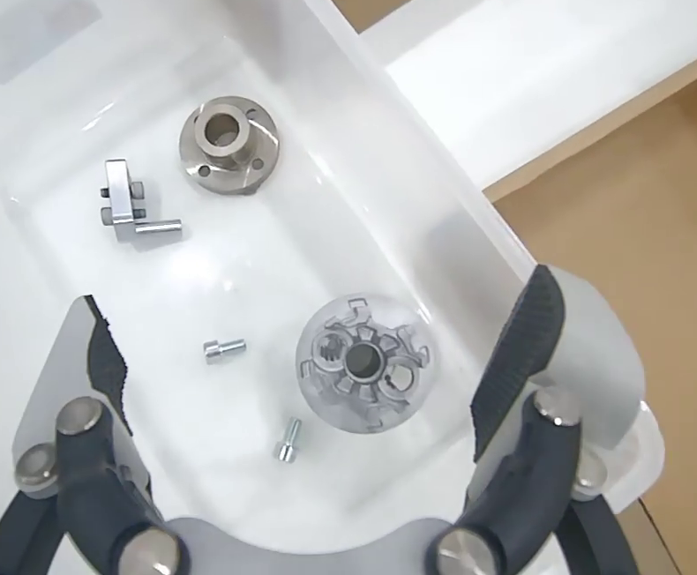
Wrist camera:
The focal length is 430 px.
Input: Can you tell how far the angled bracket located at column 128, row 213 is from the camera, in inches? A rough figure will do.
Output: 9
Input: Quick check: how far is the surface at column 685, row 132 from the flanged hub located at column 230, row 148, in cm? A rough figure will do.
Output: 27
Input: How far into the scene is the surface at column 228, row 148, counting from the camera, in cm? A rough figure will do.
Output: 22
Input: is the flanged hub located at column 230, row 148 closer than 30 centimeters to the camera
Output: Yes
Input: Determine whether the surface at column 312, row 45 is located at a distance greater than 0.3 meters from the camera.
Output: No
